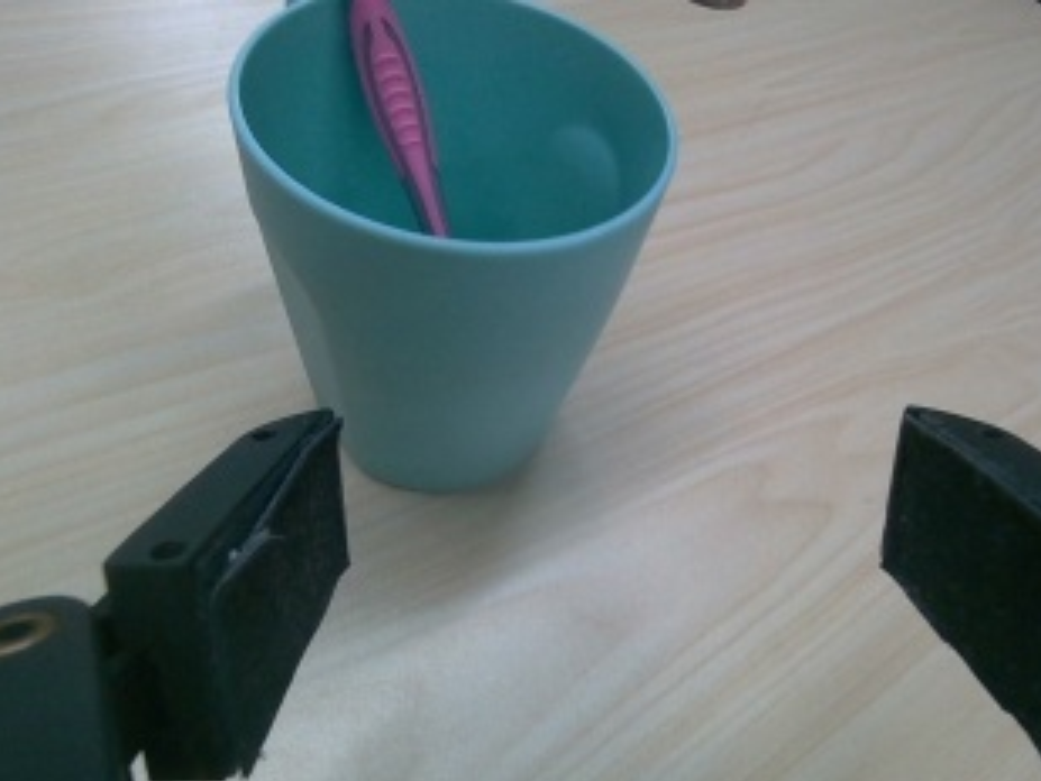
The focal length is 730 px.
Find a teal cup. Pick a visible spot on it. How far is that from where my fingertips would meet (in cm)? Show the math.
Where the fingertips would meet: at (608, 452), depth ~ 11.4 cm
Teal cup: at (449, 328), depth ~ 13.5 cm
Ahead = object depth - fingertip depth = 13.5 - 11.4 = 2.1 cm
Right of the fingertips ~ -2.7 cm
Down from the fingertips ~ -2.2 cm
Straight-line distance = sqrt(ahead**2 + right**2 + down**2) = sqrt(2.1**2 + (-2.7)**2 + (-2.2)**2) = 4.1 cm
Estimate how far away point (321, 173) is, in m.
0.177
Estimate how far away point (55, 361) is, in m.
0.206
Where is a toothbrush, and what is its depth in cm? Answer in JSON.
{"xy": [395, 92], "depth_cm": 16.2}
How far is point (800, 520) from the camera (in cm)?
22.3
